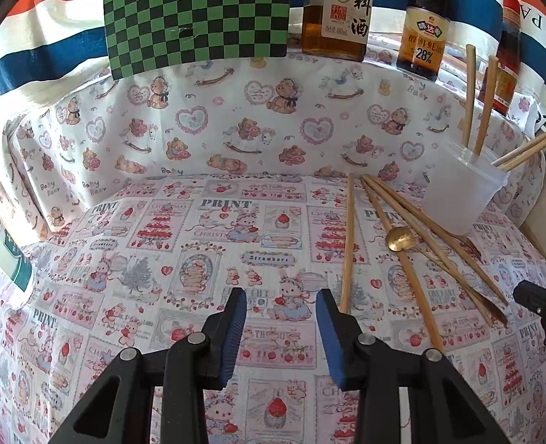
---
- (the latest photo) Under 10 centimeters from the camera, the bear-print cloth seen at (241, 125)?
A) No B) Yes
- A
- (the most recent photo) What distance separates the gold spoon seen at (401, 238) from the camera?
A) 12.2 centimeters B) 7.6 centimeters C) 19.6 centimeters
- C
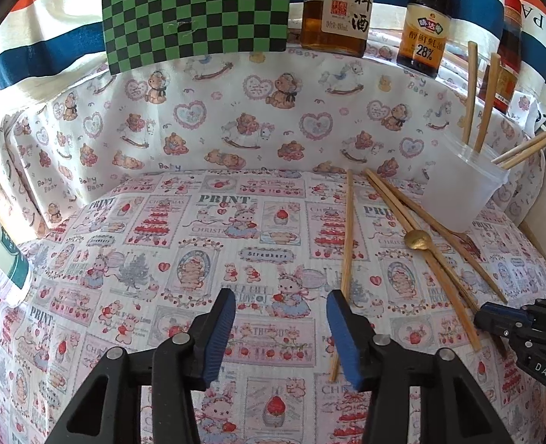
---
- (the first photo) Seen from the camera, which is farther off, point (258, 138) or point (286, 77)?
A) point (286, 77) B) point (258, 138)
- B
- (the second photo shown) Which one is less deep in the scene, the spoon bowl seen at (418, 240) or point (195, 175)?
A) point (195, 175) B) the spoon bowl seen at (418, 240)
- B
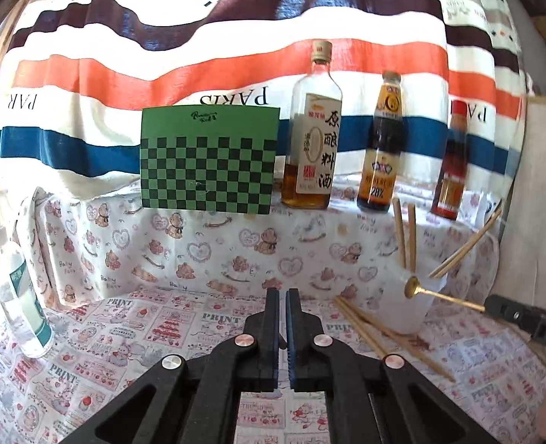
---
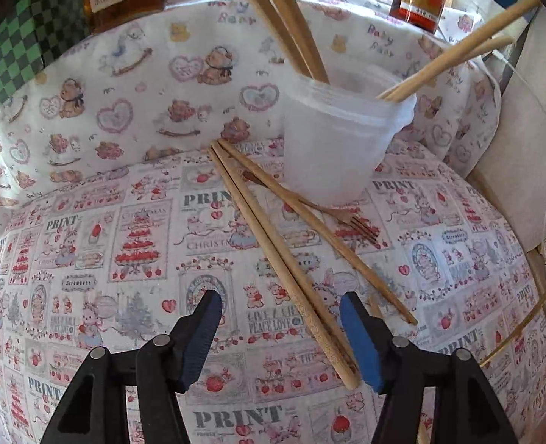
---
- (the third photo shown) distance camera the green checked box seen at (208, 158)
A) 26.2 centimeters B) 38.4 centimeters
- A
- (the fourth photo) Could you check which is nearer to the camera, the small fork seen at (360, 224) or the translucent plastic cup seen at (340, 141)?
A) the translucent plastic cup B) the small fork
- A
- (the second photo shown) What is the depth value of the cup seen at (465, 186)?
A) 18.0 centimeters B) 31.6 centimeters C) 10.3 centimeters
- A
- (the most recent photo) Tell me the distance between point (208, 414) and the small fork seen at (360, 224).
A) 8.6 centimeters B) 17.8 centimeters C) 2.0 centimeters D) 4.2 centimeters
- B
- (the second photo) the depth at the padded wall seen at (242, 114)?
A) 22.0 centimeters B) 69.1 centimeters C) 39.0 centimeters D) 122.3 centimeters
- A
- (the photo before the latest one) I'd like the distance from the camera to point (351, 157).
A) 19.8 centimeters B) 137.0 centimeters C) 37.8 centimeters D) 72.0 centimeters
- C
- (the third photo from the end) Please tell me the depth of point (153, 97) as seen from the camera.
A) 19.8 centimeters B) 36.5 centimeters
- A
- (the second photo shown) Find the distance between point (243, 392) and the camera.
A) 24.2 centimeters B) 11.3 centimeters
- B
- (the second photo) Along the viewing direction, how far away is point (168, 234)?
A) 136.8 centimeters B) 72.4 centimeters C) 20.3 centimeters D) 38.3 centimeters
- C
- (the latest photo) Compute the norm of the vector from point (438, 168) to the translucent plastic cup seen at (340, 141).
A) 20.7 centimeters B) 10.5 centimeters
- A
